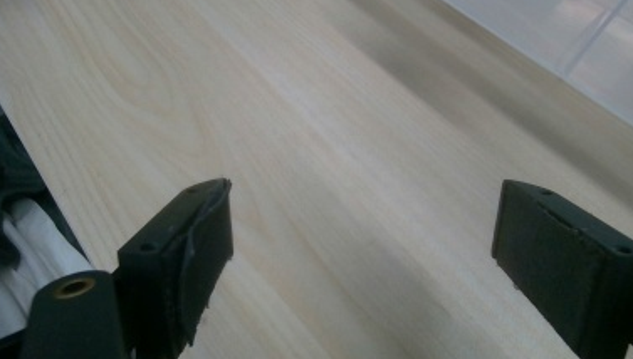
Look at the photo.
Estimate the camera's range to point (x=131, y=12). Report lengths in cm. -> about 21.2 cm
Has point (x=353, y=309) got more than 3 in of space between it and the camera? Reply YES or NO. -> YES
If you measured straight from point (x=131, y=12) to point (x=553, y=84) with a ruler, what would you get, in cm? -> about 23.0 cm
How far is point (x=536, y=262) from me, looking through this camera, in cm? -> about 8.1 cm
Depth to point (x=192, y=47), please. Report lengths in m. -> about 0.197 m
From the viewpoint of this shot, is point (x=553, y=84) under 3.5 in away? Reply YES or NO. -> NO
